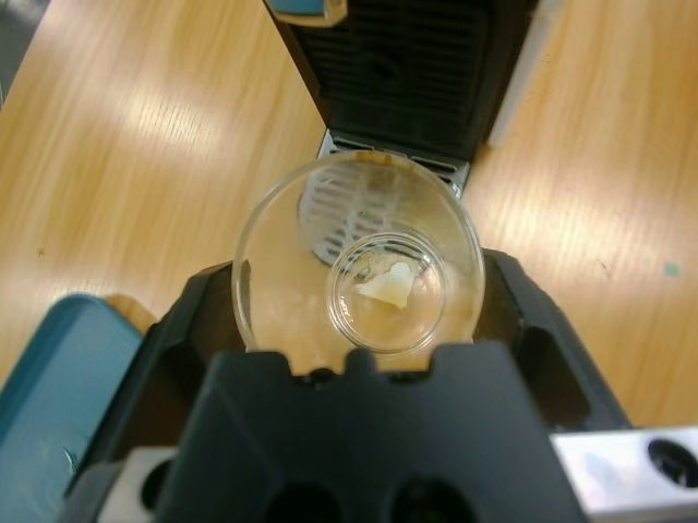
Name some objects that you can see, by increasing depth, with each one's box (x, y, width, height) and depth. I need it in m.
black coffee machine: [60, 0, 638, 523], 0.047 m
blue plastic tray: [0, 294, 142, 229], 0.232 m

